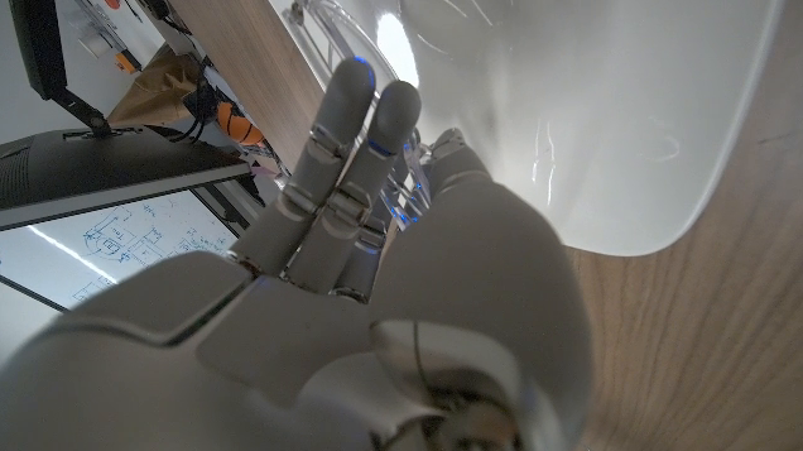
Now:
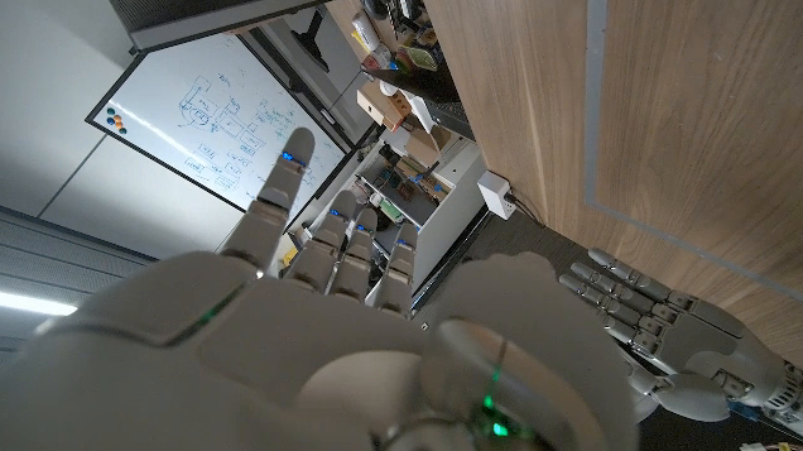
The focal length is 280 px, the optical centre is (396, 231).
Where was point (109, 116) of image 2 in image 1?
out of view
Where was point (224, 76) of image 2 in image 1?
[149, 207]
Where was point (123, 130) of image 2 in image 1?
out of view
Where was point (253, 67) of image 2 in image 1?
[185, 199]
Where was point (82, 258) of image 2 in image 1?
out of view
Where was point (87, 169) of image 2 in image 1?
out of view
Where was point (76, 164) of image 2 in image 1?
out of view
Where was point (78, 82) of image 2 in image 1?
out of view
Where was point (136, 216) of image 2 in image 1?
out of view
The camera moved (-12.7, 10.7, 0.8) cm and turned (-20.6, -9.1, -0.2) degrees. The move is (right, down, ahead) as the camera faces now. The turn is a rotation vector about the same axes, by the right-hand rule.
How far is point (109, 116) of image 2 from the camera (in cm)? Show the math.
Match in image 1: out of view, so can't triangulate
Depth by eye ≈ 134.3 cm
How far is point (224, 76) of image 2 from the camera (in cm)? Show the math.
Match in image 1: (149, 207)
Lens distortion: small, but non-square pixels can throw off triangulation
Depth by eye ≈ 153.4 cm
